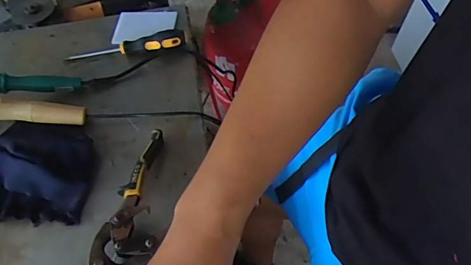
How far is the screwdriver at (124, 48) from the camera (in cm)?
67.2
